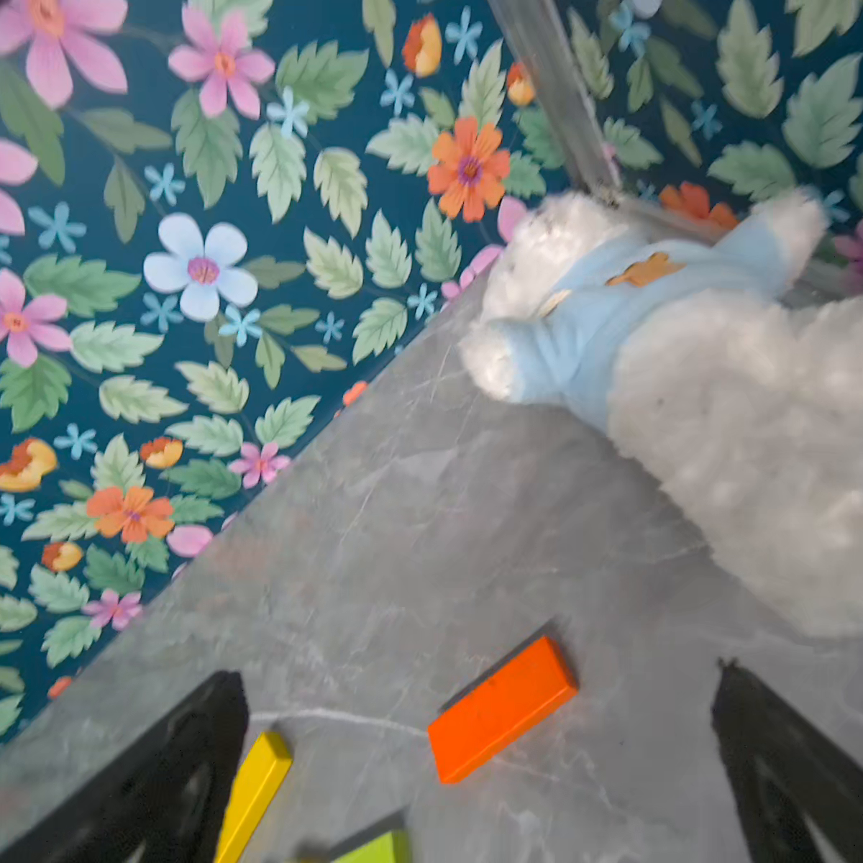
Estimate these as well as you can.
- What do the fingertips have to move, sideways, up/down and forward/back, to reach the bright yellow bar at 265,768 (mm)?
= left: 138 / down: 260 / forward: 135
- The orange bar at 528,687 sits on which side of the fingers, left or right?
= right
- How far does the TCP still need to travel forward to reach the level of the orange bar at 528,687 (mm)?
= 114
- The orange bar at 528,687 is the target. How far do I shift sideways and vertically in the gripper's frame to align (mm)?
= right: 35 / down: 151
